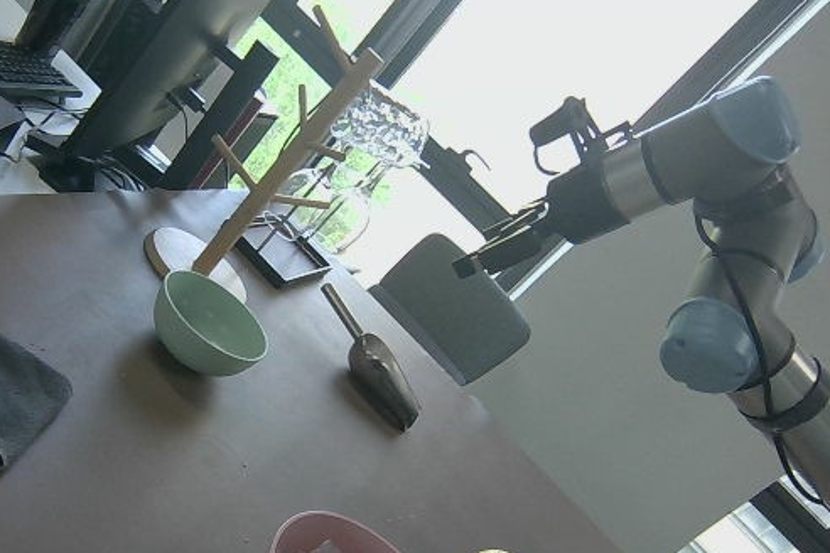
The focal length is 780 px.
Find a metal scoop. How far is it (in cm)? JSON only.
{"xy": [375, 368], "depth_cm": 109.9}
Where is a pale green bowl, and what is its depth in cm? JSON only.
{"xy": [221, 329], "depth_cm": 88.6}
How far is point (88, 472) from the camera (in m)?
0.622
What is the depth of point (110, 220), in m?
0.945
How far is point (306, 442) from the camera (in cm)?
89.1
